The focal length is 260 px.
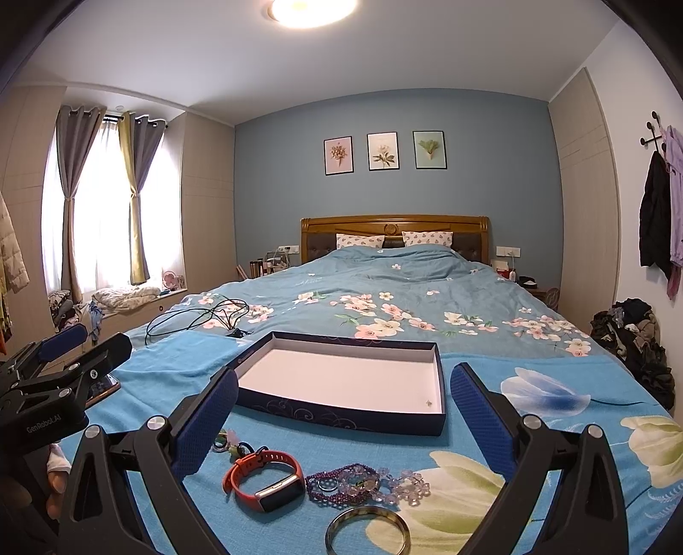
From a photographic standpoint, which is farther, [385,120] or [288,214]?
[288,214]

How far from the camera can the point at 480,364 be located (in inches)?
14.51

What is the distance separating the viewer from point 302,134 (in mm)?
2408

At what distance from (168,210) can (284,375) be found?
103.83 inches

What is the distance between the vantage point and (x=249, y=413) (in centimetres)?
29.1

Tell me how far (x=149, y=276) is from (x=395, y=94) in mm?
3052

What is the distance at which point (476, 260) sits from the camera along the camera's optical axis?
2.072 m

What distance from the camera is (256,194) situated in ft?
8.961

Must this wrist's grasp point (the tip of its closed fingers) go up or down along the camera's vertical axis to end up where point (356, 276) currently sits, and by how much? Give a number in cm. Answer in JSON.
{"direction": "up", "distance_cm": 13.9}

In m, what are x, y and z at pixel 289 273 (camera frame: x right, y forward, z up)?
(-0.350, 1.685, 0.142)

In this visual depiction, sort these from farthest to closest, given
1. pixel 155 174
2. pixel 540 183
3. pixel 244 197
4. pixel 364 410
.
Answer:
1. pixel 244 197
2. pixel 155 174
3. pixel 540 183
4. pixel 364 410

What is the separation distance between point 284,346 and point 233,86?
2.551 meters

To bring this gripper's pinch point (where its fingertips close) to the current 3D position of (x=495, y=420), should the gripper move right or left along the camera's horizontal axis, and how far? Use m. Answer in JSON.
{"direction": "right", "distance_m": 0.049}

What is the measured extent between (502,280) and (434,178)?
4.182 ft

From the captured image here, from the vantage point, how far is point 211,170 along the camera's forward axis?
2.397 metres

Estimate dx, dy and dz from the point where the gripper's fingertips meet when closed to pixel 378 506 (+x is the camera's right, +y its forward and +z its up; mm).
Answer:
(27, 27, -131)

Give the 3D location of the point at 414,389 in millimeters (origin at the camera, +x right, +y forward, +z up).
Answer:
(98, 335, -129)

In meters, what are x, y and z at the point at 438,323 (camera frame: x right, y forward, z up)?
(0.317, 0.827, -0.092)

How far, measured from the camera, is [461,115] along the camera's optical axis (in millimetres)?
1887

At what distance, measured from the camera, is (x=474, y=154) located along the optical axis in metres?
1.957

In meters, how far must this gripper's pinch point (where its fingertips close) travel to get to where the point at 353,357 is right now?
0.316

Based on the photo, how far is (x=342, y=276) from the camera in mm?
1348

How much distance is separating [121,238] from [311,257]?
1.975m

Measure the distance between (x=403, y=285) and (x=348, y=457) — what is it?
118.8cm

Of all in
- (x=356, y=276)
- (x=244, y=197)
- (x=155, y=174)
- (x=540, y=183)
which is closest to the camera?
(x=356, y=276)
